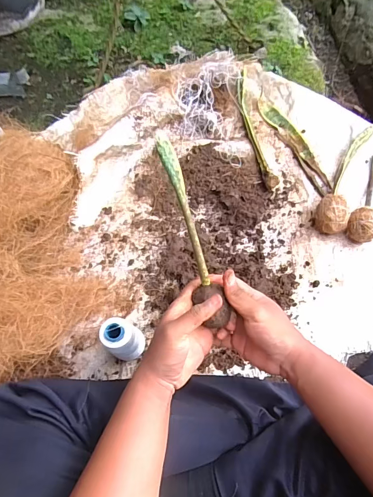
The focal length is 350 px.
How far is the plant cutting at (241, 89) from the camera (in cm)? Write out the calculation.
Opposite edges: (239, 78), (272, 190)
True span ≈ 24.5 cm
Span in the image = sqrt((272 - 239)^2 + (190 - 78)^2) = 117 px
Depth = focal length * true span / span in the image = 350 * 24.5 / 117 = 73.3 cm
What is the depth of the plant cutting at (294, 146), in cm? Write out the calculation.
Opposite edges: (260, 97), (330, 192)
True span ≈ 24.9 cm
Span in the image = sqrt((330 - 260)^2 + (192 - 97)^2) = 118 px
Depth = focal length * true span / span in the image = 350 * 24.9 / 118 = 73.9 cm
